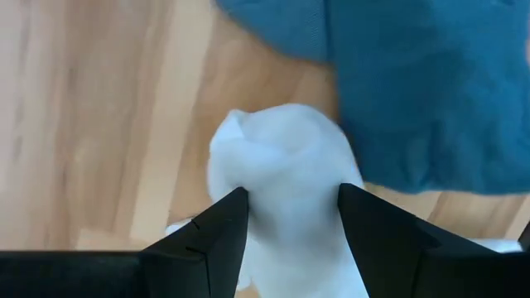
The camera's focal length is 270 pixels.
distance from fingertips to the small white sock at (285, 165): 0.019 m
